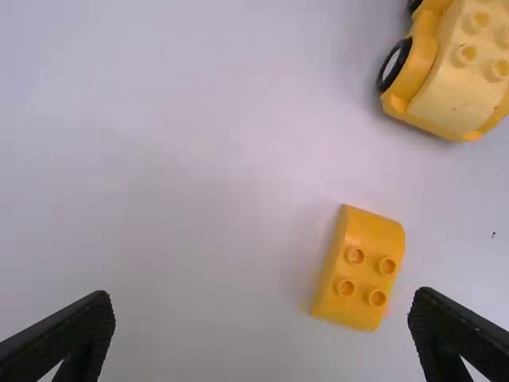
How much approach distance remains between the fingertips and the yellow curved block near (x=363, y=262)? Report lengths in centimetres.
~4.9 cm.
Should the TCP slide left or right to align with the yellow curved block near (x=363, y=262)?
Right.
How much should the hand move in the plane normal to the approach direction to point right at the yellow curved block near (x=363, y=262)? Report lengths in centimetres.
Right 4.8 cm / down 2.2 cm.
